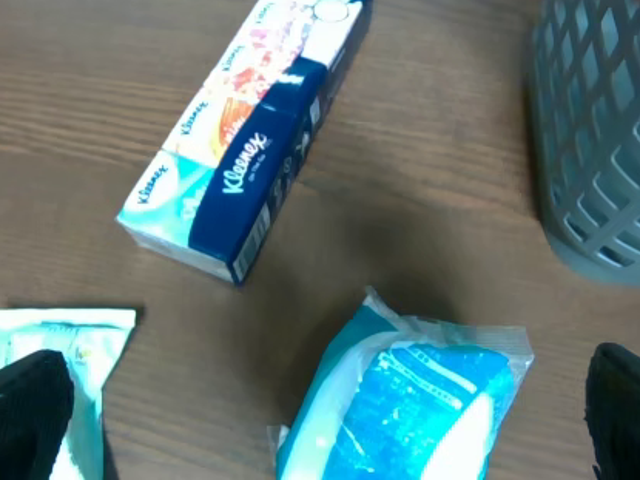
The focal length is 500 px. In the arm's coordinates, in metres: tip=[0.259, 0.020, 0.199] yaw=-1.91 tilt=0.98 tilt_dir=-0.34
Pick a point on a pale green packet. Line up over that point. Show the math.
Pale green packet: pixel (85, 332)
Where the gripper would land: (299, 446)
Error right in the picture ≈ -0.123 m
Error up in the picture ≈ 0.058 m
Picture right, in the arm's axes = (cos(yaw), sin(yaw)) = (cos(-1.91), sin(-1.91)) = (-0.333, -0.943)
Picture up, in the arm's axes = (-sin(yaw), cos(yaw)) = (0.943, -0.333)
Move = error right · picture right + error up · picture up = -0.123 · (-0.333, -0.943) + 0.058 · (0.943, -0.333) = (0.096, 0.097) m
Target = tip + move = (0.259, 0.020) + (0.096, 0.097) = (0.355, 0.117) m
Length of the move = √(0.096² + 0.097²) = 0.136 m
Lined up to begin with (within 0.02 m)? 0.136 ≥ 0.02, so no
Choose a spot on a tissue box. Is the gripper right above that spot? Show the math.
Tissue box: pixel (205, 199)
Where the gripper would land: (299, 446)
Error right in the picture ≈ -0.058 m
Error up in the picture ≈ 0.130 m
Picture right, in the arm's axes = (cos(yaw), sin(yaw)) = (cos(-1.91), sin(-1.91)) = (-0.333, -0.943)
Picture up, in the arm's axes = (-sin(yaw), cos(yaw)) = (0.943, -0.333)
Move = error right · picture right + error up · picture up = -0.058 · (-0.333, -0.943) + 0.130 · (0.943, -0.333) = (0.142, 0.011) m
Target = tip + move = (0.259, 0.020) + (0.142, 0.011) = (0.401, 0.031) m
Length of the move = √(0.142² + 0.011²) = 0.142 m
Lined up (within 0.02 m)? 0.142 ≥ 0.02, so no
